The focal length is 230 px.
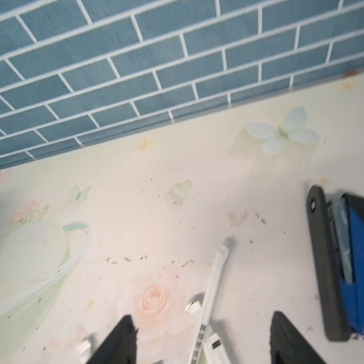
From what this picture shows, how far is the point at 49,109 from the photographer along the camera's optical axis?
487 mm

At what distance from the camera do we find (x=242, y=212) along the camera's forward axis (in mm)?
329

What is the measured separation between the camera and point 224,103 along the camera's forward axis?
1.494ft

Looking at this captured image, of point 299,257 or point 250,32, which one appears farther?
point 250,32

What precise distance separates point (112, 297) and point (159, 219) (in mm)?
121

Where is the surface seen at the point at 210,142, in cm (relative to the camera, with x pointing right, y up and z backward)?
(5.8, 6.9, -43.2)

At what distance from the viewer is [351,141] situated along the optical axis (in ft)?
1.132

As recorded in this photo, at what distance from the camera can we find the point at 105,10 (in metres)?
0.356

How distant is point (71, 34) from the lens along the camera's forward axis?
0.381 m

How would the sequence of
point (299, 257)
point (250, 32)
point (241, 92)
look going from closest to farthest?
point (299, 257) < point (250, 32) < point (241, 92)

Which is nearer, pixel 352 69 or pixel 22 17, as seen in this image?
pixel 22 17

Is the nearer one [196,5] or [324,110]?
[196,5]

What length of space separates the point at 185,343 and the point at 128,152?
13.42 inches

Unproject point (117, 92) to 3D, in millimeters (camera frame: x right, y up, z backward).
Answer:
(-123, 159, -452)

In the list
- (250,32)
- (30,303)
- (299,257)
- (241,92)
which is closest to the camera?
(299,257)

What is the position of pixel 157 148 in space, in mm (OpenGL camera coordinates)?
(-46, 61, -464)

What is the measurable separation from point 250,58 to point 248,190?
0.215m

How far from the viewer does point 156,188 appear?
0.402 metres

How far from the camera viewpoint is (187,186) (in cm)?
38.6

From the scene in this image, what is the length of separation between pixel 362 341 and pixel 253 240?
0.144 m

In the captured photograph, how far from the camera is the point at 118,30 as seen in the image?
0.375 m

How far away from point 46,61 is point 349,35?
0.508 m

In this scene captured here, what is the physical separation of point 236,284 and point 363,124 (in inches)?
12.68
